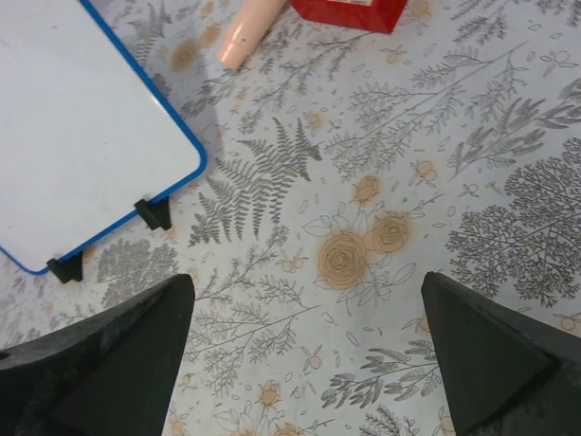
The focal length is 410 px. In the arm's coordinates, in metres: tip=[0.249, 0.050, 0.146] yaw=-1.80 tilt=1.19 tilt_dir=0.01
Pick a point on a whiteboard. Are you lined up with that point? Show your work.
Whiteboard: pixel (47, 136)
Going straight down, the gripper lands at: (423, 306)
Error right in the picture ~ -0.308 m
Error up in the picture ~ 0.161 m
Picture right, in the arm's axes = (cos(yaw), sin(yaw)) = (cos(-1.80), sin(-1.80)) = (-0.227, -0.974)
Picture up, in the arm's axes = (-sin(yaw), cos(yaw)) = (0.974, -0.227)
Move = error right * picture right + error up * picture up = -0.308 * (-0.227, -0.974) + 0.161 * (0.974, -0.227) = (0.227, 0.263) m
New position = tip + move = (0.249, 0.050) + (0.227, 0.263) = (0.476, 0.313) m
Distance to move = sqrt(0.227**2 + 0.263**2) = 0.347 m
Lined up (within 0.02 m)? 0.347 >= 0.02, so no
